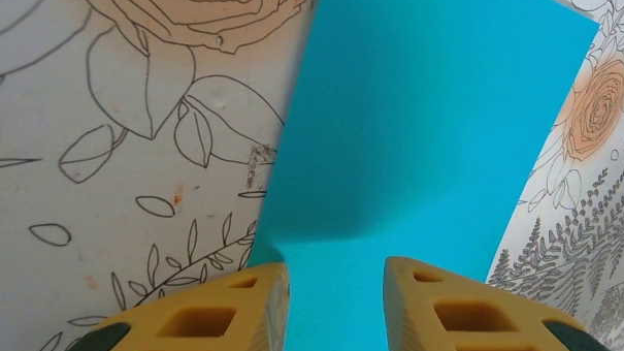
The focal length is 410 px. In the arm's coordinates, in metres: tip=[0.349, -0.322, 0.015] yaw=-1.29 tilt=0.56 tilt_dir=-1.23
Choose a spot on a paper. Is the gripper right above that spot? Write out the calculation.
Paper: pixel (414, 137)
Where the gripper would land: (322, 265)
Offset right in the image ≈ 0.025 m
Offset up in the image ≈ 0.027 m
Image right, in the arm's axes = (cos(yaw), sin(yaw)) = (cos(-1.29), sin(-1.29)) = (0.277, -0.961)
Image up, in the arm's axes = (-sin(yaw), cos(yaw)) = (0.961, 0.277)
Move = offset right × image right + offset up × image up = 0.025 × (0.277, -0.961) + 0.027 × (0.961, 0.277) = (0.033, -0.017) m
Goal = tip + move = (0.349, -0.322) + (0.033, -0.017) = (0.382, -0.339) m
Distance to move = √(0.033² + (-0.017)²) = 0.037 m
Lined up (within 0.02 m)? 0.037 ≥ 0.02, so no
